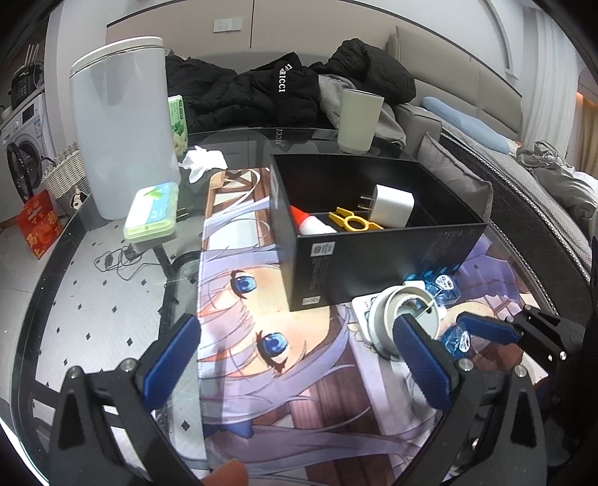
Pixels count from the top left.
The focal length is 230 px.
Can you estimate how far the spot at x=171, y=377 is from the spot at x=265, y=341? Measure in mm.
84 mm
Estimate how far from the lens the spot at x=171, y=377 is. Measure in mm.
71 mm
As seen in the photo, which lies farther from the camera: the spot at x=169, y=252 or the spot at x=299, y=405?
the spot at x=169, y=252
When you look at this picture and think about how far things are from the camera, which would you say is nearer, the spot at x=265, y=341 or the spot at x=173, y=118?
the spot at x=265, y=341
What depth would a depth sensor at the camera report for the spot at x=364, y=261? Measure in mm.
145 mm
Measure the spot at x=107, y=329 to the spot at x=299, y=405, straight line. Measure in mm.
168 mm
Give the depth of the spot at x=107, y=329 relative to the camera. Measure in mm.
137 mm
